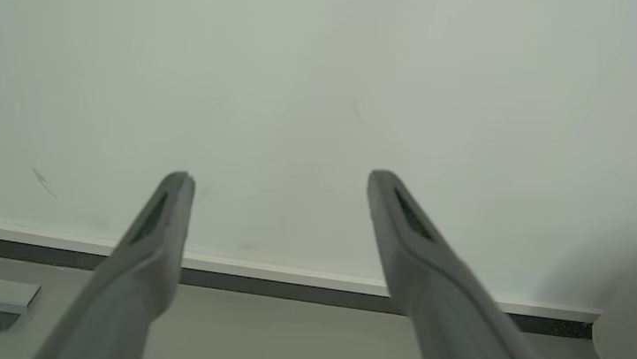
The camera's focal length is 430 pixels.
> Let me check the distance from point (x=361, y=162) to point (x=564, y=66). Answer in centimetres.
That's roughly 30.1 cm.
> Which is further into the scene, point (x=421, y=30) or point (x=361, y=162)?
Point (x=361, y=162) lies farther out.
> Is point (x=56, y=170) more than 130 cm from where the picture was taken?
no
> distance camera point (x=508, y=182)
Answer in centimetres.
About 69.5 cm from the camera.
